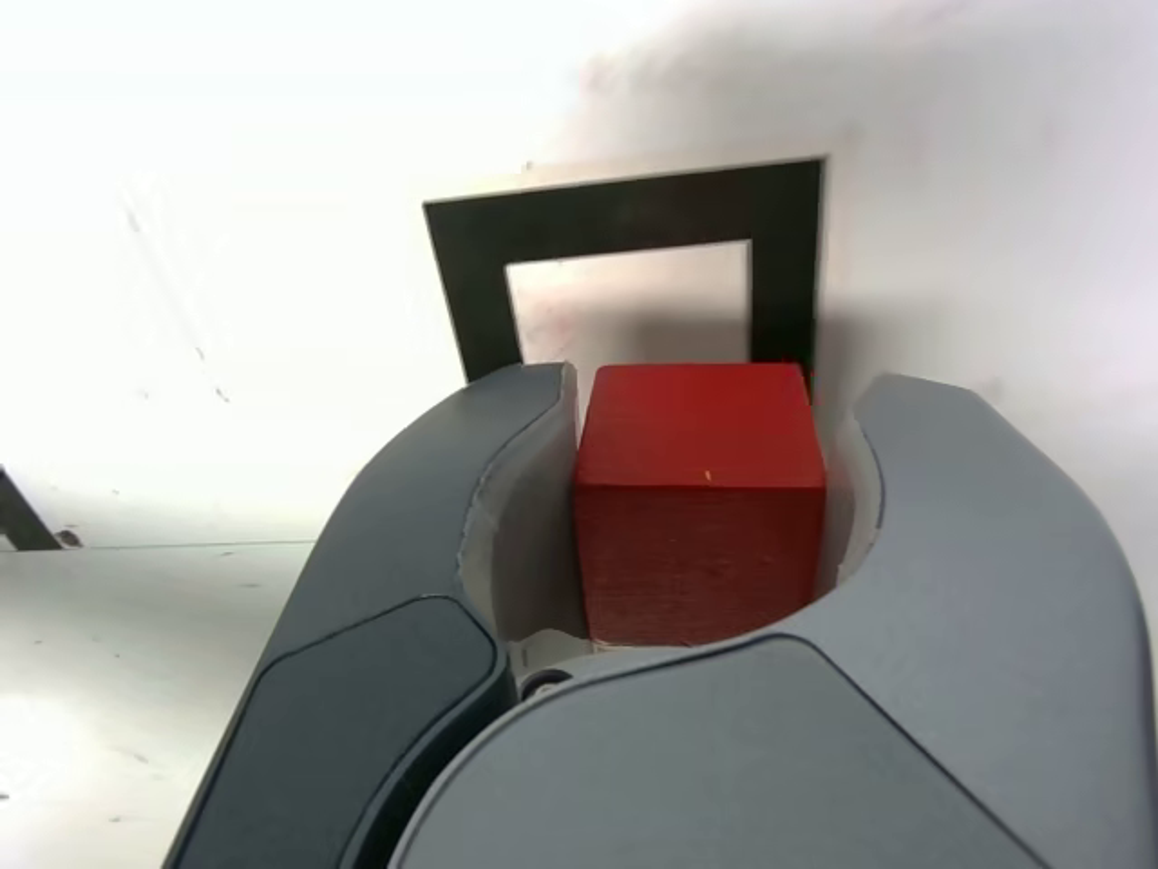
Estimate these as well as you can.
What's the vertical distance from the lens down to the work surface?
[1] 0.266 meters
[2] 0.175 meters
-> [2] 0.175 meters
